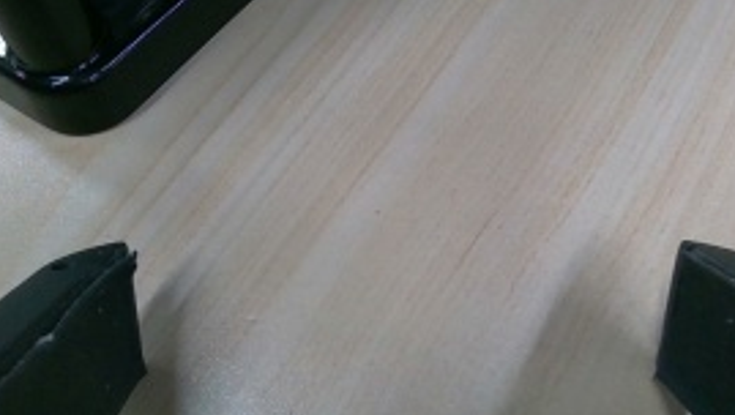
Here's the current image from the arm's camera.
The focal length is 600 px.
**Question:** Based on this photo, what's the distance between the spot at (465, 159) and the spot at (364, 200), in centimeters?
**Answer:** 2.3cm

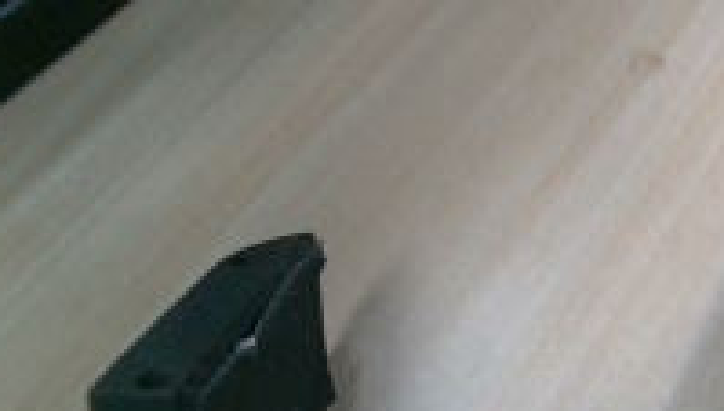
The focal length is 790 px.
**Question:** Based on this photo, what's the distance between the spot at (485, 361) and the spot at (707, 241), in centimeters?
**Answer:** 3.9cm

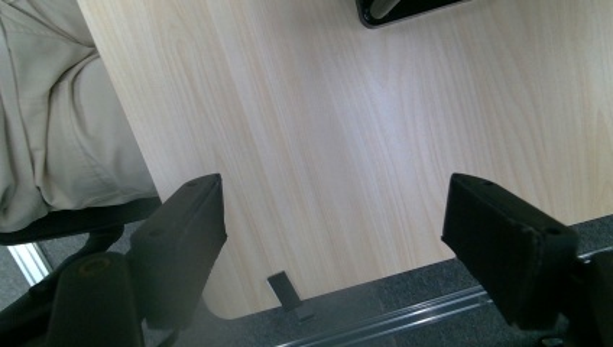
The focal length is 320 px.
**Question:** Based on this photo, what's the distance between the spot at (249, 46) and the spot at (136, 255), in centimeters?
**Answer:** 25.4cm

